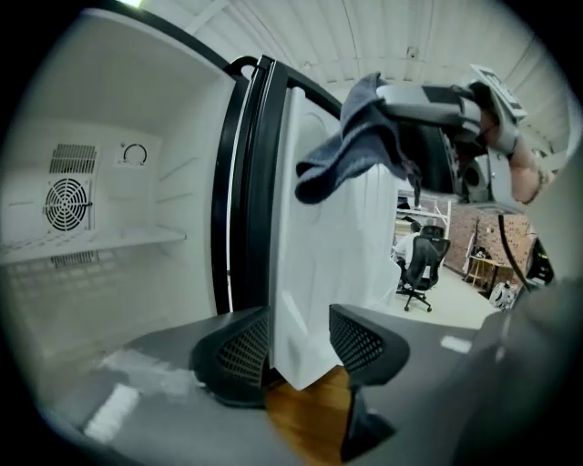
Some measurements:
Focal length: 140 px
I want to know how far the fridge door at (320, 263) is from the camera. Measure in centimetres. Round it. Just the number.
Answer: 18
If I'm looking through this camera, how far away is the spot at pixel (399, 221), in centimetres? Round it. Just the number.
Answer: 244
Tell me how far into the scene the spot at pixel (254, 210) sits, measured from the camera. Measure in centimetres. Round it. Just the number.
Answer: 11
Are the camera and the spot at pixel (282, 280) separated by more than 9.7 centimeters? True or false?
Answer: True
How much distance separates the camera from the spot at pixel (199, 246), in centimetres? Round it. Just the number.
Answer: 13
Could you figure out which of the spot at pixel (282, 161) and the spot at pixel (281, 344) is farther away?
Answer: spot at pixel (281, 344)
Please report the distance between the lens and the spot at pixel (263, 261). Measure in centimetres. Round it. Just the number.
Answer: 13
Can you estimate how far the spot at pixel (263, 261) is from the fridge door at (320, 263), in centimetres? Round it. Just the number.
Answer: 9
